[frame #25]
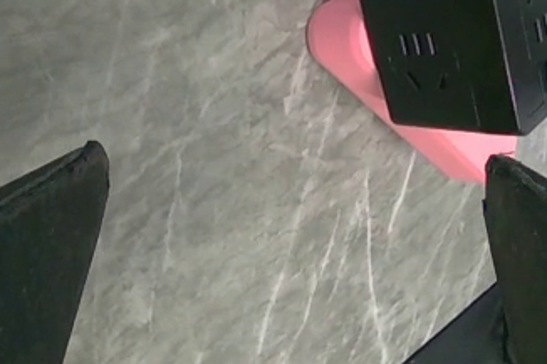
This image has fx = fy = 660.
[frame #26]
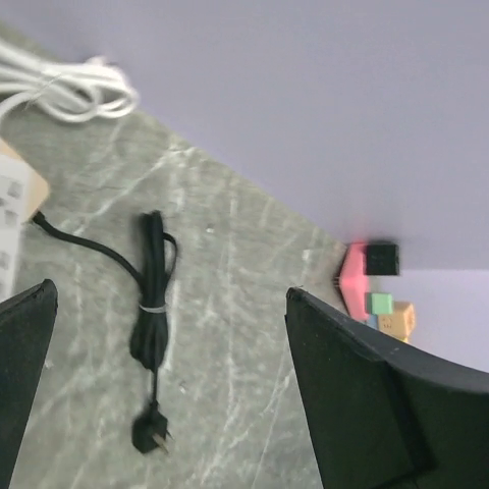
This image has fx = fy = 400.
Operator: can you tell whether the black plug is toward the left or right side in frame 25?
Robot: right
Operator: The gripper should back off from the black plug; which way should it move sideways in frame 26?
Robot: right
